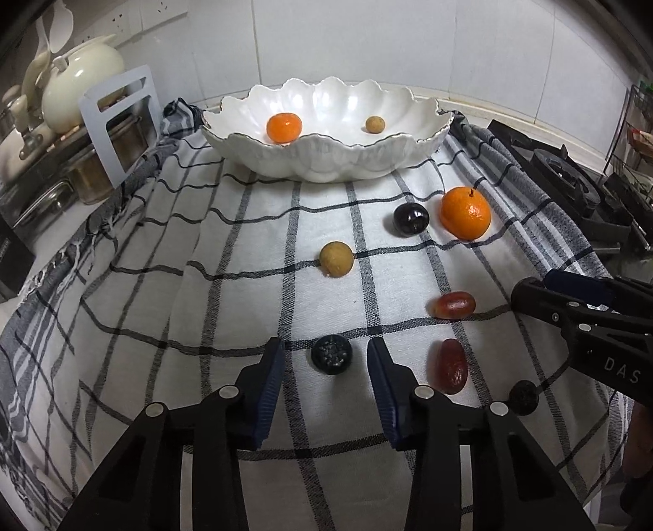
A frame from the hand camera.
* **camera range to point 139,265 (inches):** 7.3
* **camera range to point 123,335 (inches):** 5.6
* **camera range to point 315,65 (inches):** 13.0
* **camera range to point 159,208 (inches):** 9.1
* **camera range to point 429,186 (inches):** 9.3
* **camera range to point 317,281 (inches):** 6.7
